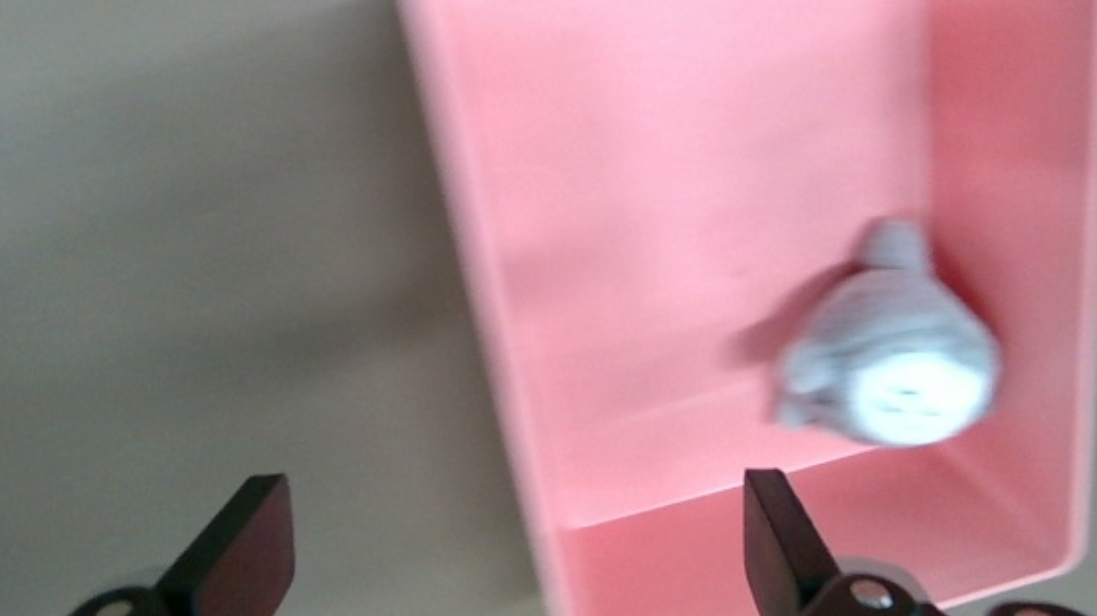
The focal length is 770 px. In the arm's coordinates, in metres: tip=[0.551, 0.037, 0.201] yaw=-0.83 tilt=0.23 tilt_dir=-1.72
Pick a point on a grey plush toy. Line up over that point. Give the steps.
Grey plush toy: at (892, 365)
Going straight down, the gripper lands at: (488, 283)
Gap right in the picture ~ 0.175 m
Gap up in the picture ~ -0.061 m
Picture right, in the arm's axes = (cos(yaw), sin(yaw)) = (cos(-0.83), sin(-0.83)) = (0.675, -0.738)
Picture up, in the arm's axes = (-sin(yaw), cos(yaw)) = (0.738, 0.675)
Move = gap right * picture right + gap up * picture up = 0.175 * (0.675, -0.738) + (-0.061) * (0.738, 0.675) = (0.073, -0.170) m
Goal = tip + move = (0.551, 0.037) + (0.073, -0.170) = (0.624, -0.133) m
Distance to move = sqrt(0.073**2 + (-0.170)**2) = 0.185 m
Lined up before moving (within 0.02 m)? 0.185 >= 0.02, so no
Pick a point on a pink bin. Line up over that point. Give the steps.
Pink bin: at (680, 88)
Going straight down, the gripper lands at: (488, 283)
Gap right in the picture ~ 0.094 m
Gap up in the picture ~ 0.054 m
Picture right, in the arm's axes = (cos(yaw), sin(yaw)) = (cos(-0.83), sin(-0.83)) = (0.675, -0.738)
Picture up, in the arm's axes = (-sin(yaw), cos(yaw)) = (0.738, 0.675)
Move = gap right * picture right + gap up * picture up = 0.094 * (0.675, -0.738) + 0.054 * (0.738, 0.675) = (0.103, -0.033) m
Goal = tip + move = (0.551, 0.037) + (0.103, -0.033) = (0.654, 0.004) m
Distance to move = sqrt(0.103**2 + (-0.033)**2) = 0.108 m
Lined up before moving (within 0.02 m)? 0.108 >= 0.02, so no
